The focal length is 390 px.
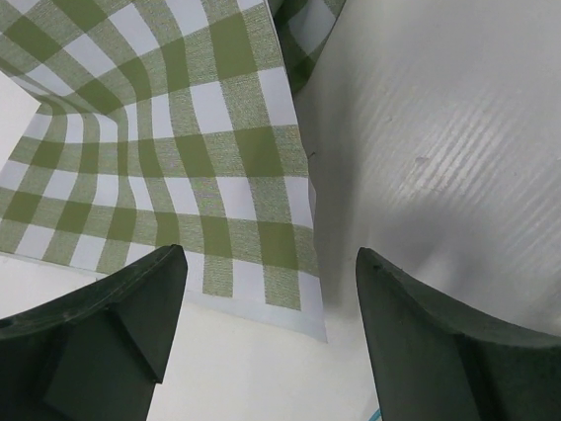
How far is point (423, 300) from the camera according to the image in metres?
0.09

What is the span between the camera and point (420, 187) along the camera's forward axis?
0.20 meters

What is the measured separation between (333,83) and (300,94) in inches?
0.85

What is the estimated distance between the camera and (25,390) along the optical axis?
6.0 centimetres

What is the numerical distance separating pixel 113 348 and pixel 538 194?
0.18 metres

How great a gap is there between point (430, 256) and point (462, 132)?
0.208ft

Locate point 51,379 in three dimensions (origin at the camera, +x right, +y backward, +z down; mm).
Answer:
(-39, -66, 29)

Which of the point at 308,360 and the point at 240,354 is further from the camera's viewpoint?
the point at 240,354

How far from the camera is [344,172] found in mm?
221

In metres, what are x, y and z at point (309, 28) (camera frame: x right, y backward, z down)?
(0.016, -0.219, -0.102)

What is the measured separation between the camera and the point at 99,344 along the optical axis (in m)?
0.08

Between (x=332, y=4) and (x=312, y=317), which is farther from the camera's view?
(x=312, y=317)

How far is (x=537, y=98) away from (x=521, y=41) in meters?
0.03

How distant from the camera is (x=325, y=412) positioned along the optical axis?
24.5cm

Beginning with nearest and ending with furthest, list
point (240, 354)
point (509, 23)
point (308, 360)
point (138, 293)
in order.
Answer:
1. point (138, 293)
2. point (509, 23)
3. point (308, 360)
4. point (240, 354)

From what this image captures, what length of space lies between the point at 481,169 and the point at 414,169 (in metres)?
0.03

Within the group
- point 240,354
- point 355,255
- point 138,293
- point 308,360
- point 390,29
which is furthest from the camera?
point 240,354

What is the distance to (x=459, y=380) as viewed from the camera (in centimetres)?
6.1

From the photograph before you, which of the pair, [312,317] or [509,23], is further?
[312,317]

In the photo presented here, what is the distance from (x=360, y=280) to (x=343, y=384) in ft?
0.41

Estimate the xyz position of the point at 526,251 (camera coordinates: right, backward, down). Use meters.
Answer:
(0.112, -0.176, 0.019)

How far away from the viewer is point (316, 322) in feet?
0.77

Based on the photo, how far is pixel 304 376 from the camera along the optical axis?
0.25 meters
